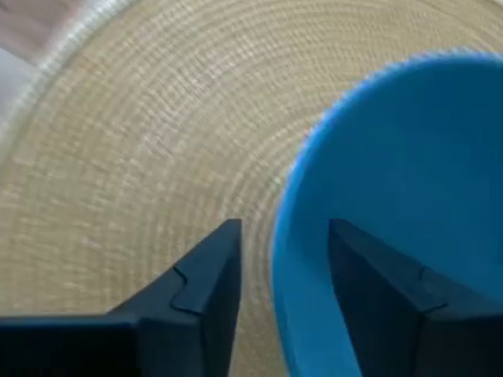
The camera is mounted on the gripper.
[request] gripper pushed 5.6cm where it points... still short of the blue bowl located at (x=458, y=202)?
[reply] No.
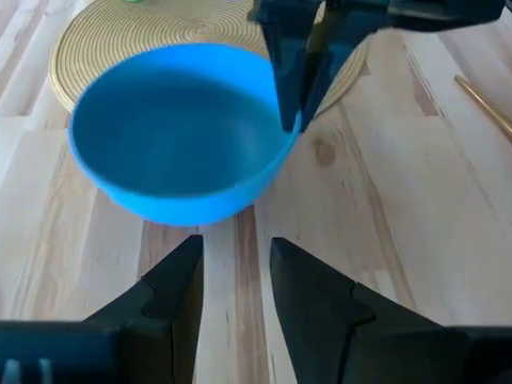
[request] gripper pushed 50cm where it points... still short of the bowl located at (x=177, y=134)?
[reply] No.
